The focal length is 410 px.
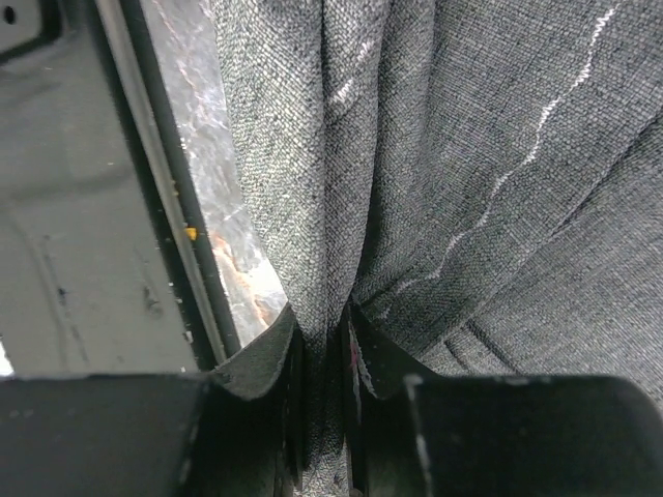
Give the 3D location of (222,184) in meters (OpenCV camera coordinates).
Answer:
(-0.042, -0.025, 0.157)

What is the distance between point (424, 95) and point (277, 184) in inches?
2.00

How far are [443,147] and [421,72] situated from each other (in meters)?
0.023

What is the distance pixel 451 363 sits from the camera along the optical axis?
14.7cm

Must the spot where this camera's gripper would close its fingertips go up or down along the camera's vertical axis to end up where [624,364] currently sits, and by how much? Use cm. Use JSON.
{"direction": "down", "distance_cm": 1.8}

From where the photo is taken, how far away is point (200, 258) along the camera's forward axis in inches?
6.87

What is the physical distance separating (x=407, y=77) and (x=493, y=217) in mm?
48

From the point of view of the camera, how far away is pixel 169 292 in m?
0.178

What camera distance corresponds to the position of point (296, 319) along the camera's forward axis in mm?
114

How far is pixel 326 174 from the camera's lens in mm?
102

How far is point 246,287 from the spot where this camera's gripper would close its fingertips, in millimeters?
37

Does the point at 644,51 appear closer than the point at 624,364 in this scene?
Yes

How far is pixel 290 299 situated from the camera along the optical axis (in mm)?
108

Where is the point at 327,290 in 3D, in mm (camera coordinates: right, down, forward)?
(0, 11, 107)

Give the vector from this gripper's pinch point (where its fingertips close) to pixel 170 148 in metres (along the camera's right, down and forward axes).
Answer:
(-0.062, -0.061, 0.012)

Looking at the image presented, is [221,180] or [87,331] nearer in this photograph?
[221,180]

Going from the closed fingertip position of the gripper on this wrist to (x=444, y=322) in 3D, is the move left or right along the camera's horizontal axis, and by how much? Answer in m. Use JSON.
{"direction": "right", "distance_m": 0.041}

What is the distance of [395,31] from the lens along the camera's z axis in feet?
0.347

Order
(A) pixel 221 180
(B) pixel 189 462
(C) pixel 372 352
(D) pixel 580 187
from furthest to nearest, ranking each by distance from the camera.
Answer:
(A) pixel 221 180 → (D) pixel 580 187 → (C) pixel 372 352 → (B) pixel 189 462

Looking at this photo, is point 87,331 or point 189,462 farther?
point 87,331

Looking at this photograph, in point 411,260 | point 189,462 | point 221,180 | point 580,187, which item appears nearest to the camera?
point 189,462

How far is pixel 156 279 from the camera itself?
7.00 inches

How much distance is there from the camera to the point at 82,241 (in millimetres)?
181

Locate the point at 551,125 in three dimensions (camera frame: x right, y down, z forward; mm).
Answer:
(61, -34, 111)

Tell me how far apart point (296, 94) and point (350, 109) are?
0.045 ft

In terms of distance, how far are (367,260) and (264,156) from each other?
0.049 metres

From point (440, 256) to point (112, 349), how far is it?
0.525 ft
